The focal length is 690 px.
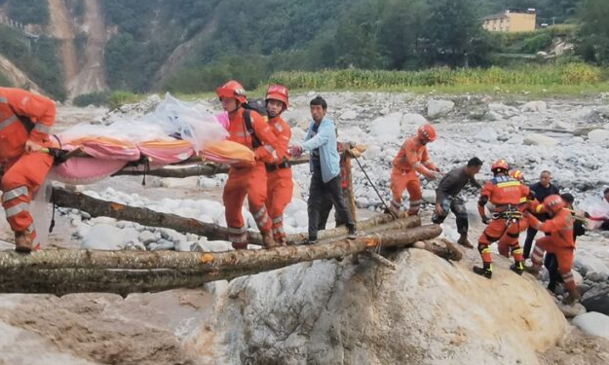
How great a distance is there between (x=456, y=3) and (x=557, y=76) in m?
12.1

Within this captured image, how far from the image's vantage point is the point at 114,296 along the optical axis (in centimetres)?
807

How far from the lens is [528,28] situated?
168ft

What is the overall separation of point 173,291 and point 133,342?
4.80ft

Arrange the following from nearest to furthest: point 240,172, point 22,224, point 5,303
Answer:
point 22,224
point 240,172
point 5,303

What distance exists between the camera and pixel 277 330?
240 inches

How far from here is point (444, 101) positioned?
23238mm

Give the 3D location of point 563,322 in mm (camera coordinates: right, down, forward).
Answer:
(2547, 1382, 7003)

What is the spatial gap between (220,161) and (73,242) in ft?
19.3

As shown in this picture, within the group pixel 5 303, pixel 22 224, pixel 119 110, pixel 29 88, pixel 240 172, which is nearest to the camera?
pixel 22 224

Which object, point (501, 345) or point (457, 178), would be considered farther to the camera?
point (457, 178)

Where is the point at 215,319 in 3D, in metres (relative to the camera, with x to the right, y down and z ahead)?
(-0.91, 1.40, 7.00)

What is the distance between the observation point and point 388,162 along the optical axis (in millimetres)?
15484

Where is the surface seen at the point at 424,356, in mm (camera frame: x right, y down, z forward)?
(917, 1343, 5399)

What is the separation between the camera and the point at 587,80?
88.6 ft

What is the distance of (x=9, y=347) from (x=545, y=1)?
6090cm

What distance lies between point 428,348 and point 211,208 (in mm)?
6619

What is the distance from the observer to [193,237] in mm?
10010

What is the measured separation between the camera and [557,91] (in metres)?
24.0

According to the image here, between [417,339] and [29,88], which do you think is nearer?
[417,339]

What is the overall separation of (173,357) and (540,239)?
14.1ft

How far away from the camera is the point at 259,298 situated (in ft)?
21.3

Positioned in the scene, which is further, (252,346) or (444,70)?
(444,70)
